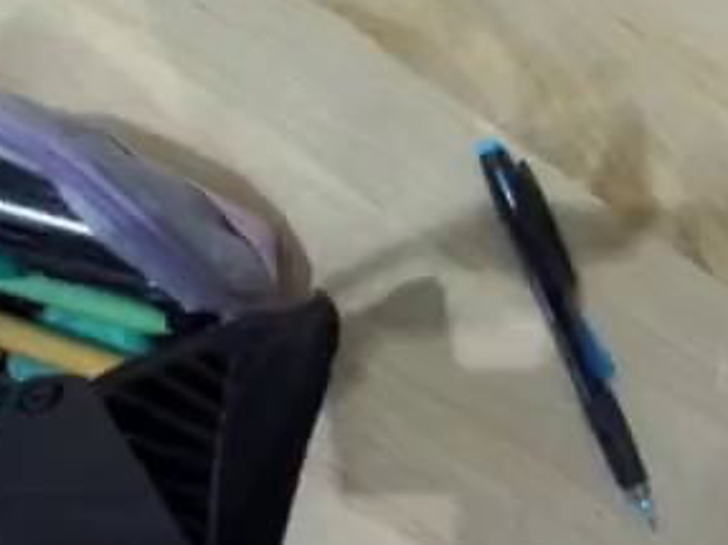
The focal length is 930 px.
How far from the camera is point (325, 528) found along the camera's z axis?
33.3 centimetres

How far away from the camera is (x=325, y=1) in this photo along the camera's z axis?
1.069 feet

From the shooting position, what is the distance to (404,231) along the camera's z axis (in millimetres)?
326

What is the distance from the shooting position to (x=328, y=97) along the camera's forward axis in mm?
327

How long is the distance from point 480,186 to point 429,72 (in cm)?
4.3

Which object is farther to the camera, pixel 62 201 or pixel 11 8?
pixel 11 8

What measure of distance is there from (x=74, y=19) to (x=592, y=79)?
177mm

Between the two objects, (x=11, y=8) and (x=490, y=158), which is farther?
(x=11, y=8)

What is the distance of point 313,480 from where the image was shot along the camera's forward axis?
333mm

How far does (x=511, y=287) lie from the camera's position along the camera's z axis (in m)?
0.322

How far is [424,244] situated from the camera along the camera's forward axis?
1.067 ft

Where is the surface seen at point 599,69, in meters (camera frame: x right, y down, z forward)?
(0.082, -0.071, 0.316)

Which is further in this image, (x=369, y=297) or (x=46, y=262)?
(x=369, y=297)

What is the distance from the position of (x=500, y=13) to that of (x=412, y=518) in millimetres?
180

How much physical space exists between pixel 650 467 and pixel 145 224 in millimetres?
191

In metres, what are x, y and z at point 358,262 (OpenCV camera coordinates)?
(-0.001, -0.004, 0.328)

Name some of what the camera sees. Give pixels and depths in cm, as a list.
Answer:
- pen (569,340): 31.5 cm

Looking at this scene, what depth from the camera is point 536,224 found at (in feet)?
1.024
